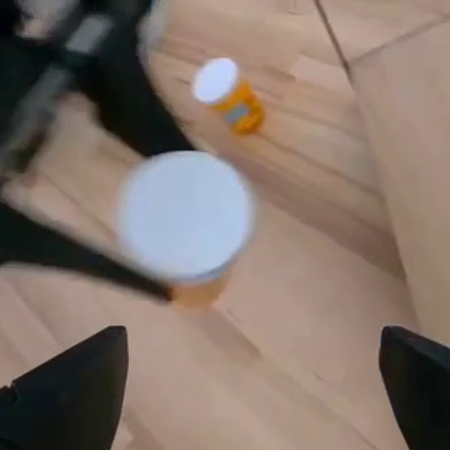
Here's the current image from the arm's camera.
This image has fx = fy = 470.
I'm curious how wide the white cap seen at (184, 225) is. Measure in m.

0.049

